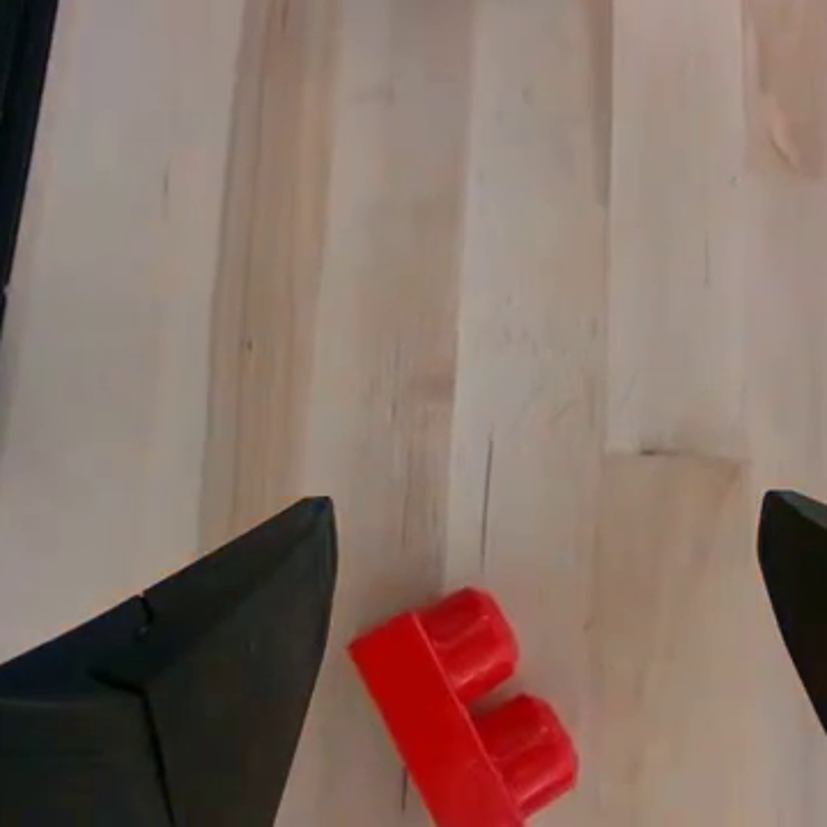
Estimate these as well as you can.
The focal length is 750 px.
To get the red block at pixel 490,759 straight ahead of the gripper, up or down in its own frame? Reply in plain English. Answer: In the gripper frame, the vertical direction toward the red block at pixel 490,759 is down.
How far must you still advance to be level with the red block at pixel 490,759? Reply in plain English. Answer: Along where the gripper points, the separation between its tips and the red block at pixel 490,759 is 4 cm.
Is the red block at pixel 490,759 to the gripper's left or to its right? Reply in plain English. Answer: To bring the tool in line with the red block at pixel 490,759, nudge it left.
